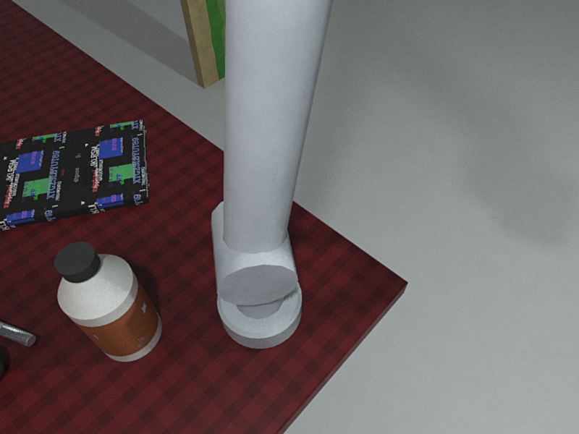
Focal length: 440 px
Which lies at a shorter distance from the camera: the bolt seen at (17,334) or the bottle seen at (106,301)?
bottle
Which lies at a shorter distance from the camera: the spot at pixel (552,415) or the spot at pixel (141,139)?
spot at pixel (141,139)
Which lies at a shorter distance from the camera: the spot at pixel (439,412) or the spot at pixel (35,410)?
spot at pixel (35,410)
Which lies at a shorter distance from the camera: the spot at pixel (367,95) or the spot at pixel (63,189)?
spot at pixel (63,189)
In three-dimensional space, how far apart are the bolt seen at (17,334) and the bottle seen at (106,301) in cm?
15.2
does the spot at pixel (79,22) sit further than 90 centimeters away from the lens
Yes.
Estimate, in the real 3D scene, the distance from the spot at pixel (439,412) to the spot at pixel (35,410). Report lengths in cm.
98.3
